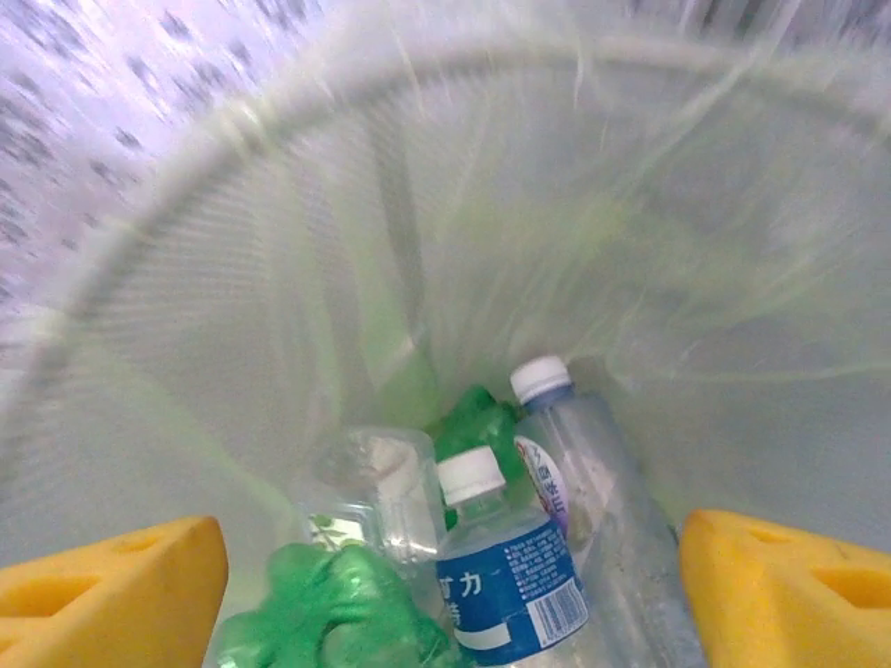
<question>How far laterally do the gripper fingers have to travel to be aligned with the round pale-green translucent bin seen at x=279, y=113?
[A] right by 4.5 cm [B] left by 4.5 cm</question>
<answer>[B]</answer>
<question>how much further forward from the jaw tips to the blue label seen at x=504, y=575
[A] 9.5 cm [B] 3.3 cm [C] 4.7 cm [D] 6.7 cm</question>
<answer>[A]</answer>
<question>need to line the fingers up with the blue label seen at x=504, y=575, which way, left or right?
[A] right [B] left</question>
<answer>[A]</answer>
<question>Still short of the round pale-green translucent bin seen at x=279, y=113 after the jaws advance 17 cm straight ahead?
[A] Yes [B] No</question>
<answer>[B]</answer>
